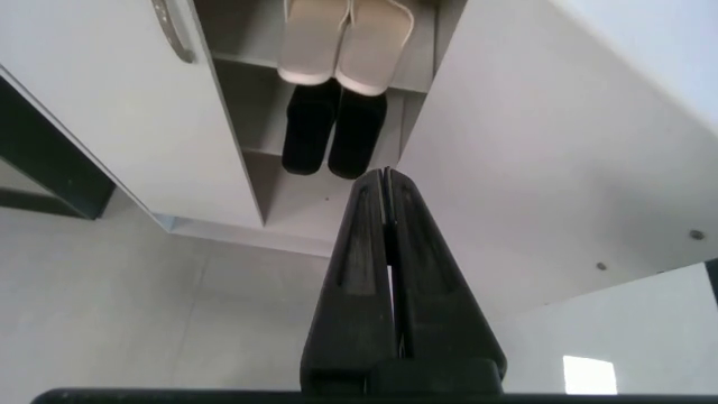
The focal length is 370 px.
(1) Depth to point (392, 72), please.
A. 7.4 in
B. 19.9 in
C. 32.7 in
D. 12.2 in
Solution: B
(2) Depth to point (285, 95), please.
A. 52.5 in
B. 29.2 in
Solution: B
(3) What's the distance between point (392, 72) and point (285, 95)?
A. 12.1 in
B. 24.4 in
Solution: A
